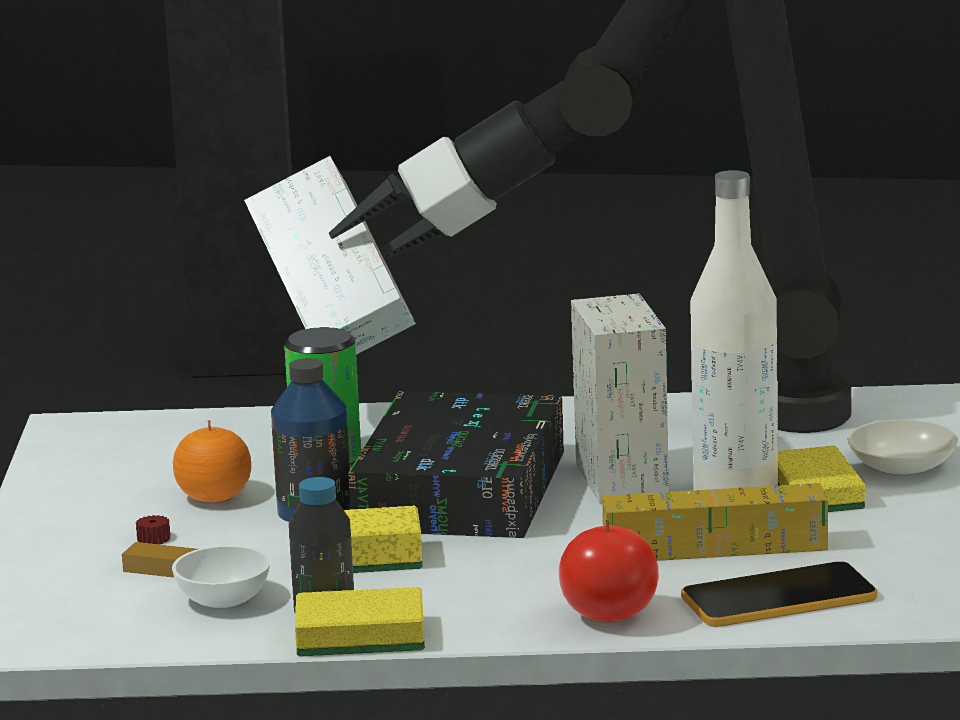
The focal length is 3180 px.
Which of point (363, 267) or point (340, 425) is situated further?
point (363, 267)

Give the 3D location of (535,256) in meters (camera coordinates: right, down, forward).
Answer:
(0.099, -0.185, 5.686)

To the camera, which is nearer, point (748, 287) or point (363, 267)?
point (748, 287)

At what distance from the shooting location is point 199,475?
2.870 m

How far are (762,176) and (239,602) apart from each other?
662 mm

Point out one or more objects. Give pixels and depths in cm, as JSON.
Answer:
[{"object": "sponge", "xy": [824, 472], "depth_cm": 285.1}, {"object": "phone", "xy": [778, 593], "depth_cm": 264.4}]

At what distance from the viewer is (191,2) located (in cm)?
493.5

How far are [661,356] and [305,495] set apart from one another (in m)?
0.385

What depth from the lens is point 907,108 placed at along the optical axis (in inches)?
236.52

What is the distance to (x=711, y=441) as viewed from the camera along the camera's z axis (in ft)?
9.265

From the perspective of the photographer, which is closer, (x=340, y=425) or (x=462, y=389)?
(x=340, y=425)

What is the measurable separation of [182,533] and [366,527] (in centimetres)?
19.5

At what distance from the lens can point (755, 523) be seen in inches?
107.59

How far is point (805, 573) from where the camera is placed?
2681mm

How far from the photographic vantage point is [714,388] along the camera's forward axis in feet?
9.202

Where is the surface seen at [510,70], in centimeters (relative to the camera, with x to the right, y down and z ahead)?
(5.9, -55.8, 612.6)

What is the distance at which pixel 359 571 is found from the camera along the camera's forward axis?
8.984ft

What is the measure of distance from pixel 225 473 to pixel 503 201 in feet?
10.438
